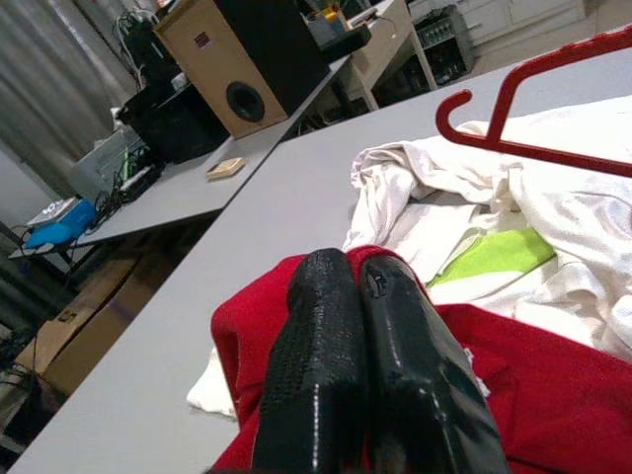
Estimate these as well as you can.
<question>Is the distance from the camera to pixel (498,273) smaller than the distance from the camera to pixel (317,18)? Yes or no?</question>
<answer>Yes</answer>
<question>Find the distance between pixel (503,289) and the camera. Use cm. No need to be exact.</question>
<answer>28 cm</answer>
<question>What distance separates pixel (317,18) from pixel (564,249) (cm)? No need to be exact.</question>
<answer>109 cm</answer>
